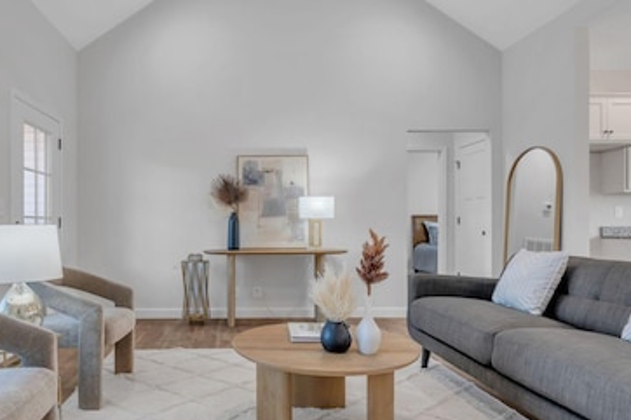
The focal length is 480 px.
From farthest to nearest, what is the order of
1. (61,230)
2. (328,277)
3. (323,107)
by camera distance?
(323,107) > (61,230) > (328,277)

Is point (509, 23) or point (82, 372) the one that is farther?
point (509, 23)

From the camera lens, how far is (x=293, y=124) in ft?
16.7

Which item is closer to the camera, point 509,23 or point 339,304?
point 339,304

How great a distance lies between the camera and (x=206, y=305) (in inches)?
182

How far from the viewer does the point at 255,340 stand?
91.1 inches

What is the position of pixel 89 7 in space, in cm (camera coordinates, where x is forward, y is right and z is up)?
(429, -211, 187)

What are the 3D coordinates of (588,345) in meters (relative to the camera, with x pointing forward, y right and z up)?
(2.15, 1.12, -0.58)

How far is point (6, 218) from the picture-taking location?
10.6ft

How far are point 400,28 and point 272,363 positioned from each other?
4330 mm

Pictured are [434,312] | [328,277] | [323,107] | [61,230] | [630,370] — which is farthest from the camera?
[323,107]

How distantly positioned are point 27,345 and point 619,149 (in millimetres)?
5511

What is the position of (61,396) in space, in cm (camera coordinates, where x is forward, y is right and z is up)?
(248, -143, -105)

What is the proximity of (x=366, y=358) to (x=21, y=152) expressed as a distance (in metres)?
3.05

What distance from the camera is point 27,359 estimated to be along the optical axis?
1645mm

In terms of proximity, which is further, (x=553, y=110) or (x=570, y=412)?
(x=553, y=110)

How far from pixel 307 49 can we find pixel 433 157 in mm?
4462

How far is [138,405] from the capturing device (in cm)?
242

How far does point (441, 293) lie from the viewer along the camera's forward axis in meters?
3.49

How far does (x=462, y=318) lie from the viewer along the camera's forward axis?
286 centimetres

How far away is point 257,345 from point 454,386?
1.39m

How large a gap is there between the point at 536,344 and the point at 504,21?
3788 millimetres

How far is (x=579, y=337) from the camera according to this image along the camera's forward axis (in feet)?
7.66
